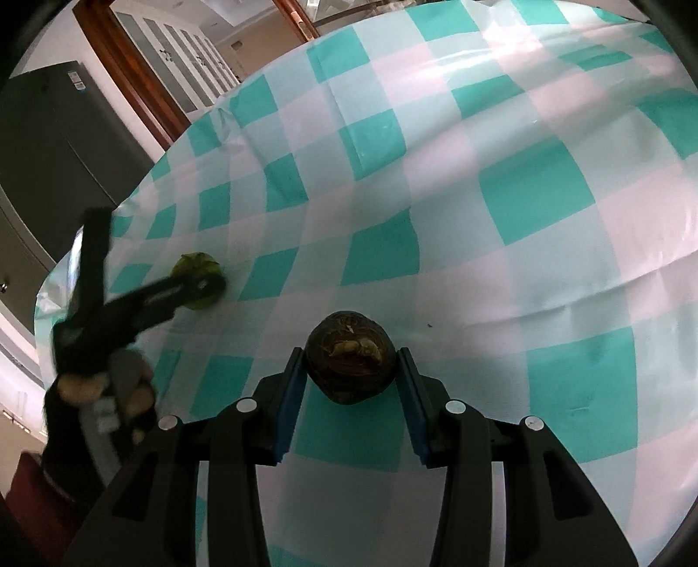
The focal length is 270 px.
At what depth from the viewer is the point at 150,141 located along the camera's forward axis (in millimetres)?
820

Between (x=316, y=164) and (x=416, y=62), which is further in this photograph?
(x=316, y=164)

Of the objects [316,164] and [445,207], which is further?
[316,164]

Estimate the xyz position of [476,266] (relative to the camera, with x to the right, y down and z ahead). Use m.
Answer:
(0.070, -0.012, 0.138)

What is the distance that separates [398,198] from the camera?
19.5 centimetres

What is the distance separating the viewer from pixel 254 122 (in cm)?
24.8

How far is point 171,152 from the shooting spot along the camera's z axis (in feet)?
0.97

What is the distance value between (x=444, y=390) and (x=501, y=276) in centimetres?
7.4

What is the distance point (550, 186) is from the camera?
0.10 m

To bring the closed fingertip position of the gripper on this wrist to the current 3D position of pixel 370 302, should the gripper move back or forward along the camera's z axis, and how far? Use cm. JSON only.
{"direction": "forward", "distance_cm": 3.2}

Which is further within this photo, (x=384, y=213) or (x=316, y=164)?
(x=316, y=164)

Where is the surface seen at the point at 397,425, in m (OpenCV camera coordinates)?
(0.020, 0.061, 0.108)

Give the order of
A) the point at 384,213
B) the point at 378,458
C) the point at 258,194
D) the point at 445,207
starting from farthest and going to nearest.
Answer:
1. the point at 258,194
2. the point at 384,213
3. the point at 445,207
4. the point at 378,458

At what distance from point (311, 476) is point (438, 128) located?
0.825 ft

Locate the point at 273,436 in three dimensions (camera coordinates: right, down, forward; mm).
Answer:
(-22, 41, 65)

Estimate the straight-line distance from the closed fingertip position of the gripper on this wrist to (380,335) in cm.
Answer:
2.6

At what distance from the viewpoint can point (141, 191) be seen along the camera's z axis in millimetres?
346

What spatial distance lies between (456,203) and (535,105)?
0.09 metres

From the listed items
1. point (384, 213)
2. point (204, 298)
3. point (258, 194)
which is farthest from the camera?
point (258, 194)

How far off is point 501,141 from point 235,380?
0.791ft

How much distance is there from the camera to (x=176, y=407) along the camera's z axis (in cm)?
17.9

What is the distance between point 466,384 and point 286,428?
3.06 inches

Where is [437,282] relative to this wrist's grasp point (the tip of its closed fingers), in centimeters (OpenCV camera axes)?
(4.8, -4.0, 1.8)

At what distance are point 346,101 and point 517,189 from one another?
0.595ft

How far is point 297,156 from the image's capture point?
252 millimetres

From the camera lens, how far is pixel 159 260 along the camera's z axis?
0.961 ft

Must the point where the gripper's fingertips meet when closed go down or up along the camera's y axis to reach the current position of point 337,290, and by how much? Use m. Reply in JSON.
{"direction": "up", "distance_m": 0.036}
